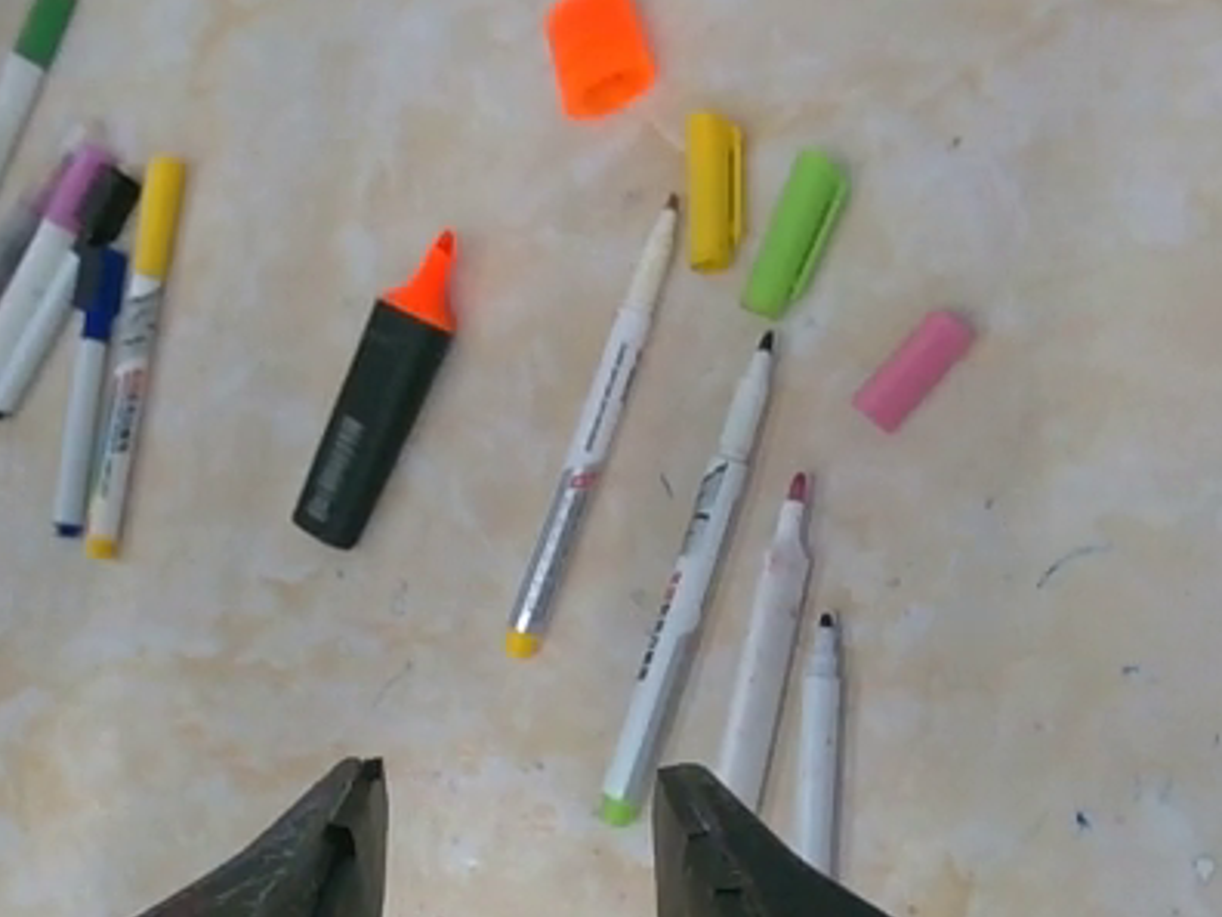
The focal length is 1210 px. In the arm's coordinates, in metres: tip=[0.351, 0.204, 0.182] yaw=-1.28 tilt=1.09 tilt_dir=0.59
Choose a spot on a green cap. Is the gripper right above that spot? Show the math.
Green cap: at (813, 199)
Where the gripper would land: (862, 787)
Offset right in the image ≈ -0.004 m
Offset up in the image ≈ 0.147 m
Image right, in the arm's axes = (cos(yaw), sin(yaw)) = (cos(-1.28), sin(-1.28)) = (0.287, -0.958)
Image up, in the arm's axes = (-sin(yaw), cos(yaw)) = (0.958, 0.287)
Move = offset right × image right + offset up × image up = -0.004 × (0.287, -0.958) + 0.147 × (0.958, 0.287) = (0.140, 0.046) m
Target = tip + move = (0.351, 0.204) + (0.140, 0.046) = (0.491, 0.250) m
Distance to move = √(0.140² + 0.046²) = 0.147 m
Lined up (within 0.02 m)? 0.147 ≥ 0.02, so no
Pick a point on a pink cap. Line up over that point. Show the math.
Pink cap: at (942, 338)
Where the gripper would land: (862, 787)
Offset right in the image ≈ 0.026 m
Offset up in the image ≈ 0.106 m
Image right, in the arm's axes = (cos(yaw), sin(yaw)) = (cos(-1.28), sin(-1.28)) = (0.287, -0.958)
Image up, in the arm's axes = (-sin(yaw), cos(yaw)) = (0.958, 0.287)
Move = offset right × image right + offset up × image up = 0.026 × (0.287, -0.958) + 0.106 × (0.958, 0.287) = (0.109, 0.006) m
Target = tip + move = (0.351, 0.204) + (0.109, 0.006) = (0.460, 0.210) m
Distance to move = √(0.109² + 0.006²) = 0.109 m
Lined up before the move (within 0.02 m)? 0.109 ≥ 0.02, so no
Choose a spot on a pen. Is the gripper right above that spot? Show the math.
Pen: at (594, 436)
Where the gripper would land: (862, 787)
Offset right in the image ≈ -0.067 m
Offset up in the image ≈ 0.094 m
Image right, in the arm's axes = (cos(yaw), sin(yaw)) = (cos(-1.28), sin(-1.28)) = (0.287, -0.958)
Image up, in the arm's axes = (-sin(yaw), cos(yaw)) = (0.958, 0.287)
Move = offset right × image right + offset up × image up = -0.067 × (0.287, -0.958) + 0.094 × (0.958, 0.287) = (0.071, 0.091) m
Target = tip + move = (0.351, 0.204) + (0.071, 0.091) = (0.422, 0.295) m
Distance to move = √(0.071² + 0.091²) = 0.115 m
Lined up (within 0.02 m)? 0.115 ≥ 0.02, so no
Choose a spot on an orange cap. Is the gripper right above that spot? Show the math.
Orange cap: at (600, 50)
Where the gripper would land: (862, 787)
Offset right in the image ≈ -0.062 m
Offset up in the image ≈ 0.202 m
Image right, in the arm's axes = (cos(yaw), sin(yaw)) = (cos(-1.28), sin(-1.28)) = (0.287, -0.958)
Image up, in the arm's axes = (-sin(yaw), cos(yaw)) = (0.958, 0.287)
Move = offset right × image right + offset up × image up = -0.062 × (0.287, -0.958) + 0.202 × (0.958, 0.287) = (0.176, 0.117) m
Target = tip + move = (0.351, 0.204) + (0.176, 0.117) = (0.527, 0.321) m
Distance to move = √(0.176² + 0.117²) = 0.211 m
Lined up (within 0.02 m)? 0.211 ≥ 0.02, so no
